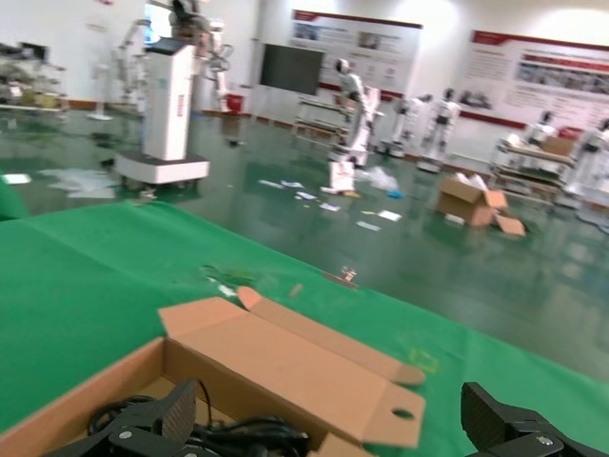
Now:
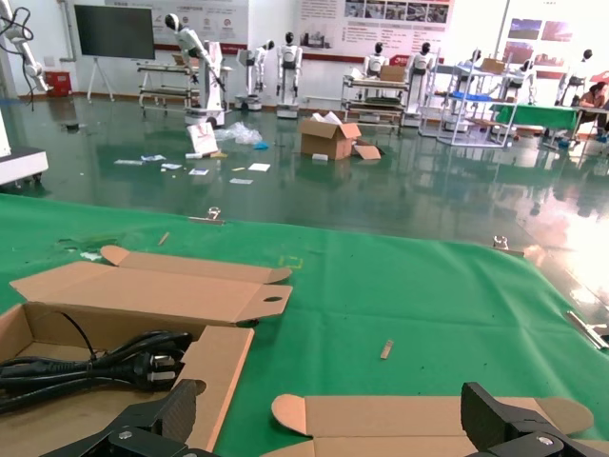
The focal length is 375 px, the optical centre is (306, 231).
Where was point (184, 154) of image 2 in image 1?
[319, 186]
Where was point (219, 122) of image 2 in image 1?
[359, 162]
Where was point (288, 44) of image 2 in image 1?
[446, 99]
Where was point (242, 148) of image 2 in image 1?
[376, 192]
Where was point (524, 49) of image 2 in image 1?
out of view
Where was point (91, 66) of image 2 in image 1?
[263, 94]
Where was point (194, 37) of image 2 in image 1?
[357, 82]
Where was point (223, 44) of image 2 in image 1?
[381, 91]
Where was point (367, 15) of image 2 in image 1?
[541, 81]
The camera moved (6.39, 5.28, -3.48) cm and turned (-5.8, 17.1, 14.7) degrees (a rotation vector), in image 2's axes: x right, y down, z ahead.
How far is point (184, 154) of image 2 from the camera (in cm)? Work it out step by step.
Same point in image 1: (319, 186)
Lens distortion: small
With the camera's turn undone = (319, 186) rotated by (5.8, -17.1, -14.7) degrees = (187, 157)
Disparity in x = 187 − 184 = 3 px, too small to triangulate
Depth by eye ≈ 392.0 cm
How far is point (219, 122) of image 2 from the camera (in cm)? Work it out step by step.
Same point in image 1: (359, 162)
Lens distortion: small
With the camera's turn undone = (359, 162) rotated by (5.8, -17.1, -14.7) degrees = (222, 124)
Disparity in x = 222 − 219 = 3 px, too small to triangulate
Depth by eye ≈ 507.4 cm
